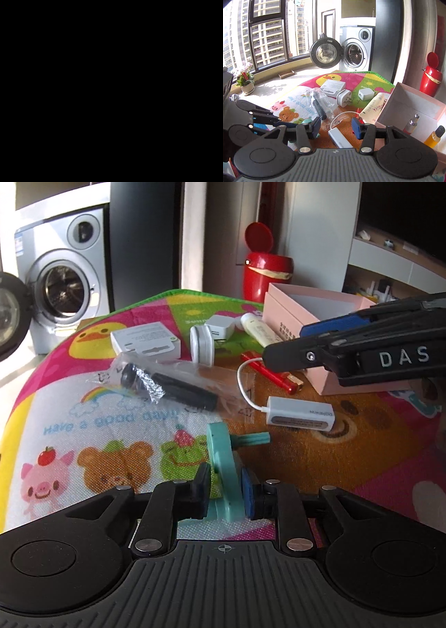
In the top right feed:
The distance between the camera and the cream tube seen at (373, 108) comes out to 0.246 m.
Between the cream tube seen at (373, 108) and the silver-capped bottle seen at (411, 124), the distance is 0.106 m.
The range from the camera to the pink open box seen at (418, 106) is 0.251 m.
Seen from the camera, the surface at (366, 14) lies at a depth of 1.408 m.
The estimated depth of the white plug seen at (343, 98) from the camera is 0.266 m.
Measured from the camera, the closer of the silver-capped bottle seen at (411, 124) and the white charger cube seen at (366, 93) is the silver-capped bottle.
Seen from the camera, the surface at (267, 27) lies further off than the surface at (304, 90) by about 0.965 m.
